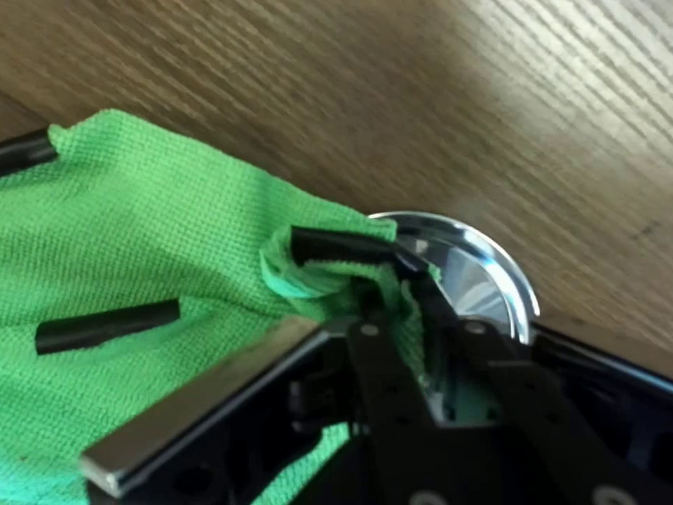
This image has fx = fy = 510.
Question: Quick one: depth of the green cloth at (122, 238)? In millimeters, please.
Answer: 157 millimeters

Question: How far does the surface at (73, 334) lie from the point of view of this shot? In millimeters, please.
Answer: 155 millimeters

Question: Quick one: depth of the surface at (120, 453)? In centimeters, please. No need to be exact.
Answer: 8 centimeters

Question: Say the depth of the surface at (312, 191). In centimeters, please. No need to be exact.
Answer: 17 centimeters

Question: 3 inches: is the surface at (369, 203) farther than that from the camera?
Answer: yep

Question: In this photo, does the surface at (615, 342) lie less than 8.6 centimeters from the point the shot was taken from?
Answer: nope

